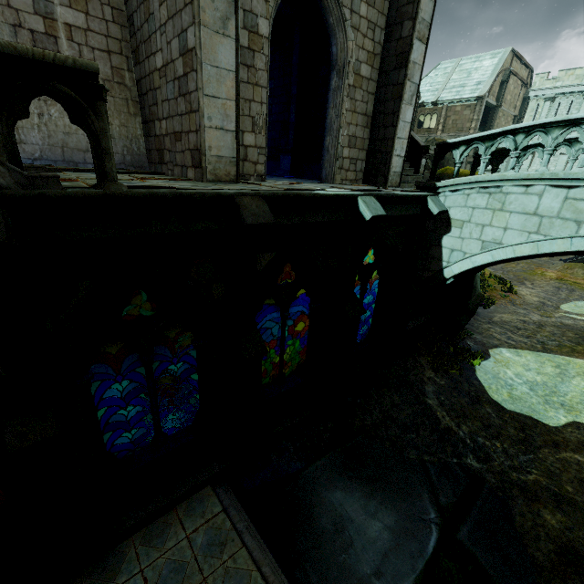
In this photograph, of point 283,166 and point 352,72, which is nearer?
point 352,72

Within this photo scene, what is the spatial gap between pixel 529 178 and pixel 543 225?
3.99 ft

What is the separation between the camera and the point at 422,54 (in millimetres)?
9008

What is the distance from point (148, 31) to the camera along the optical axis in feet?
21.7

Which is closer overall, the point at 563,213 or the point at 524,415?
the point at 563,213

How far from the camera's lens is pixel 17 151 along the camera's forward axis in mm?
3078

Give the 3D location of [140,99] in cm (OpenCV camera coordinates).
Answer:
(-413, -522, 794)

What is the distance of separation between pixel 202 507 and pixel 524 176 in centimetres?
1062

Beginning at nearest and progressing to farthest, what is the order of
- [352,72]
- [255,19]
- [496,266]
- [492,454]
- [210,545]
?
[210,545]
[255,19]
[492,454]
[352,72]
[496,266]

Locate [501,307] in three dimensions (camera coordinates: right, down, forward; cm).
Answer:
(1204, 92, 1678)

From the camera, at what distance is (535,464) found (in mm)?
7699

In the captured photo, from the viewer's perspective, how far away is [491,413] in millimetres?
9109

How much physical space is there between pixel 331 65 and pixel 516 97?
50.5 metres

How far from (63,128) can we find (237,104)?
4.64 m

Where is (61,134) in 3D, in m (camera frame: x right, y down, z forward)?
(-5.62, -3.84, 7.12)

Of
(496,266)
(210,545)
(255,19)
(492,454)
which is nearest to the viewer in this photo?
(210,545)

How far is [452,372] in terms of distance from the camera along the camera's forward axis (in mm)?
10391

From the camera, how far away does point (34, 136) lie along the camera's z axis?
6.83 m

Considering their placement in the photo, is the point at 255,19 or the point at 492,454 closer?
the point at 255,19

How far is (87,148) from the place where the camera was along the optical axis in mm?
7496

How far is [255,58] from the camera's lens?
22.6 ft

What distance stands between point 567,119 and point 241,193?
7665mm

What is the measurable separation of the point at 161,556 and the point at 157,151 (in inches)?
352
